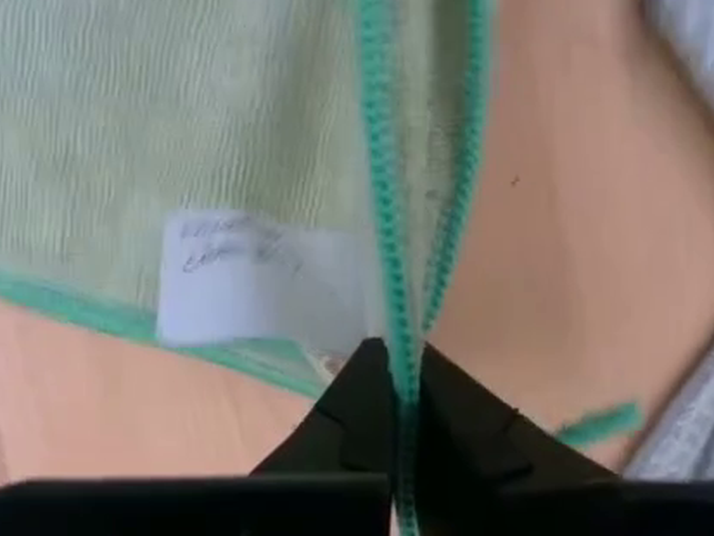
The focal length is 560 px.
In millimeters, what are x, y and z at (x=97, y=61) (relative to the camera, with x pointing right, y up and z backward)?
(-77, 61, -164)

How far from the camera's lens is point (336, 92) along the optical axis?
16.4cm

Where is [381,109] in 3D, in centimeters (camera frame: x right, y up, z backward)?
(0.7, 4.5, -16.0)

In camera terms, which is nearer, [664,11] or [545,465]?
[545,465]

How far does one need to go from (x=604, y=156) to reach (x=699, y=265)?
44 millimetres

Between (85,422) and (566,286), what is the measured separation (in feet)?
0.513

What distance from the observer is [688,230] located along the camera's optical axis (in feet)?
0.554

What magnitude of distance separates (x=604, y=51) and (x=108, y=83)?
0.479 feet

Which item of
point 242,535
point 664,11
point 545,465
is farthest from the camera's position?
point 664,11

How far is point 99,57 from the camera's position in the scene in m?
0.164

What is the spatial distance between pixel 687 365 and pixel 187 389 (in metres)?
0.155

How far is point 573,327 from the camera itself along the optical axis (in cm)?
17.2

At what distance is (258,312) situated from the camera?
127 millimetres

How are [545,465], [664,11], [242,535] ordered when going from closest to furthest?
[242,535]
[545,465]
[664,11]

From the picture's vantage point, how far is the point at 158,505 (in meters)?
0.034

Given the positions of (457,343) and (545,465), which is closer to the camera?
(545,465)

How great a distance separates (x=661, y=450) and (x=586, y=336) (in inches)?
1.64

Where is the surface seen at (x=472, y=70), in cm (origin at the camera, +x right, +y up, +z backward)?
(3.4, 5.8, -16.4)

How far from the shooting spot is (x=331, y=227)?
0.166m

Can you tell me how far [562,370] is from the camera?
0.567 ft

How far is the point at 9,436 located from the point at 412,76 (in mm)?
168

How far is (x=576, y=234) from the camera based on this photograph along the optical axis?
0.169 meters
